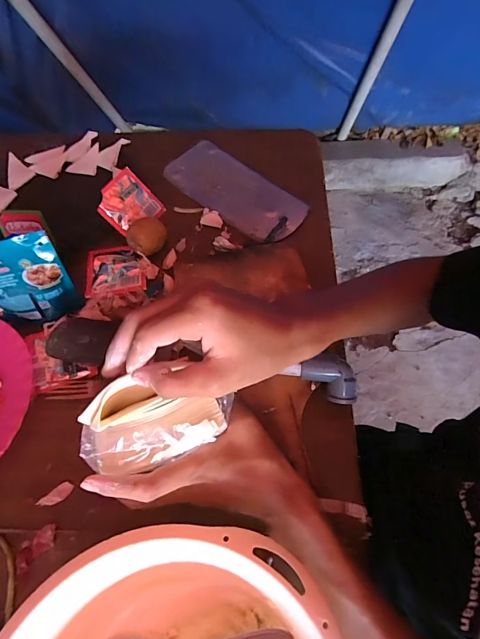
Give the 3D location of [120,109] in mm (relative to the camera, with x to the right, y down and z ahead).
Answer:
(-440, -774, 1348)

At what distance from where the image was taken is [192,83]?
1222mm

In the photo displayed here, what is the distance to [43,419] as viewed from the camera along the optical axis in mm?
388

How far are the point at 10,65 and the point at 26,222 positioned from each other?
0.887 m

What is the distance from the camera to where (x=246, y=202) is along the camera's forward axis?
0.542 metres

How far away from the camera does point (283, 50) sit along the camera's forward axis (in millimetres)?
1144

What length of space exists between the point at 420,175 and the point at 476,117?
29.9cm

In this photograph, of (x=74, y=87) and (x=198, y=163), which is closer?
(x=198, y=163)

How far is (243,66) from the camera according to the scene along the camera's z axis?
1.183 meters

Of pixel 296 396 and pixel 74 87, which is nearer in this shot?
pixel 296 396

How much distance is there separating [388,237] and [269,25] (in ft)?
2.860

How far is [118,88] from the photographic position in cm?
123.9

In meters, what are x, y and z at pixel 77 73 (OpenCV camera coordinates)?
(-0.516, -0.782, 1.165)

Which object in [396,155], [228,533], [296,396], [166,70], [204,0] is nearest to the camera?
[228,533]

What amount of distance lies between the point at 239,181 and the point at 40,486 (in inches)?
18.53

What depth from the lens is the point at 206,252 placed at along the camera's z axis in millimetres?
505

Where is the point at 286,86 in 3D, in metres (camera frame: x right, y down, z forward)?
(0.163, -0.817, 1.287)

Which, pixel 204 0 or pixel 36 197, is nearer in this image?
pixel 36 197

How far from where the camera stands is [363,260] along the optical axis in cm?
145.9

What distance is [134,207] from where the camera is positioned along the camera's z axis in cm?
51.6

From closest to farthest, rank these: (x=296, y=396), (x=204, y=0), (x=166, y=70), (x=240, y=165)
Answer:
(x=296, y=396) < (x=240, y=165) < (x=204, y=0) < (x=166, y=70)

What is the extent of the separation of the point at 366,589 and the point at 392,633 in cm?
3.0

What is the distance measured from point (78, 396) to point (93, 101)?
1.261 meters
